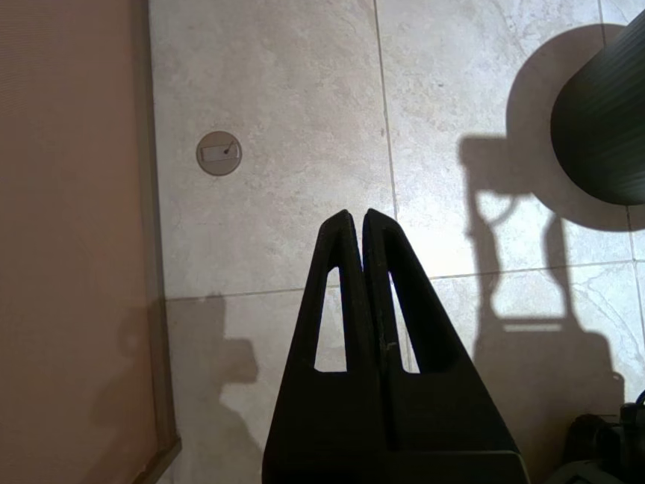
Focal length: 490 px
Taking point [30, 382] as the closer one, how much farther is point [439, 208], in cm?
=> ~30.6 cm
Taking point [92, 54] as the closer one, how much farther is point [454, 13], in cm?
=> ~20.3 cm
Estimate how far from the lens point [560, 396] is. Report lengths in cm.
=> ~62.6 cm
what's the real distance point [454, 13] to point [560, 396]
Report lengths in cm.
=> ~52.9 cm
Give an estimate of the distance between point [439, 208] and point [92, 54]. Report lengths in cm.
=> ~43.9 cm
